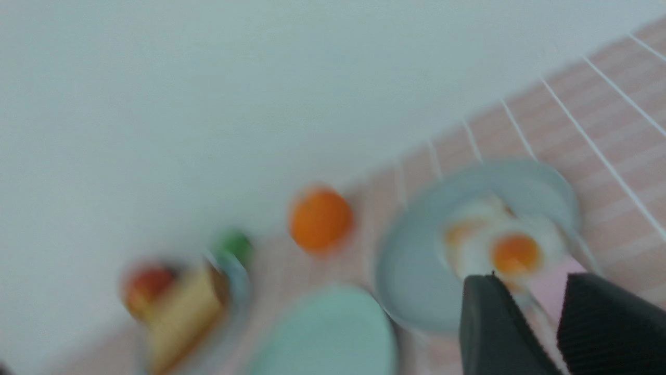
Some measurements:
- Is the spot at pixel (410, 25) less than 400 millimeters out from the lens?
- No.
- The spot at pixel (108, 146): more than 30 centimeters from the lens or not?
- Yes.
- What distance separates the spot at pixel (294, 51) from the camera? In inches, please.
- 21.2 inches.
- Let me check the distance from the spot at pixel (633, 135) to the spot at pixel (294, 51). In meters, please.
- 0.348 meters.
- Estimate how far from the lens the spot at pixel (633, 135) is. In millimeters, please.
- 383 millimeters.
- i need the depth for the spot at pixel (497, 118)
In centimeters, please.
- 51.0 centimeters.
